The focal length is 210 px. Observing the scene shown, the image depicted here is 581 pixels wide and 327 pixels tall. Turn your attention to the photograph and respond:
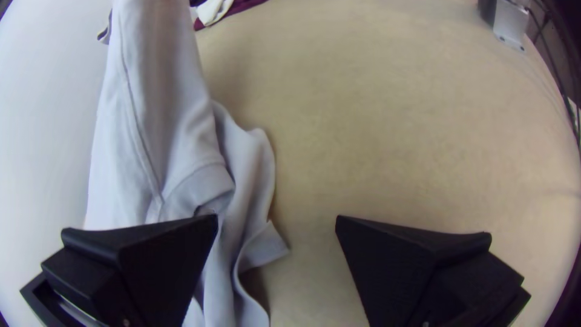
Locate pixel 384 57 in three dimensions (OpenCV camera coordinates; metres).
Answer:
(0.098, -0.100, 0.151)

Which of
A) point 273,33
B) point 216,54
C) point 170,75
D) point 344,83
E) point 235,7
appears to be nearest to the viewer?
point 170,75

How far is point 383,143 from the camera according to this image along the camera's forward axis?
0.410 ft

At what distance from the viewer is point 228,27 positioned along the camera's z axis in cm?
31.6

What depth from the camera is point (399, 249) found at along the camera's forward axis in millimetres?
56

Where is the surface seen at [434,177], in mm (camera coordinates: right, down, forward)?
(98, 6, 102)

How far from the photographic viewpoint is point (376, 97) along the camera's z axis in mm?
140

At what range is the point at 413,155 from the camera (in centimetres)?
11.3

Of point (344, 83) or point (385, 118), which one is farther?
point (344, 83)

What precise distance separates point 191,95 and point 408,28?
0.226m

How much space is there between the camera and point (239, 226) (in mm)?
127

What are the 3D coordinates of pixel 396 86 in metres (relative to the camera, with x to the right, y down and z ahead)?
(0.095, -0.063, 0.136)

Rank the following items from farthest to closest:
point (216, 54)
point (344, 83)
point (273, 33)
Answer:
point (216, 54), point (273, 33), point (344, 83)

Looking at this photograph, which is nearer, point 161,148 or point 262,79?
point 161,148

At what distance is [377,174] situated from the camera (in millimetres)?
119

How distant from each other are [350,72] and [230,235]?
0.522 feet

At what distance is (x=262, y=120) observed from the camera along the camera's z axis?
0.176m

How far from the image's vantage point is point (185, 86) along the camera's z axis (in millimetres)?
133

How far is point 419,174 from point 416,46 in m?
0.132

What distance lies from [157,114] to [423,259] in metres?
0.153

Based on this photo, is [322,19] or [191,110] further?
[322,19]

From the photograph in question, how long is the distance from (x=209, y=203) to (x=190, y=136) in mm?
47

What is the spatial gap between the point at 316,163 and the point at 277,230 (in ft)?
0.169
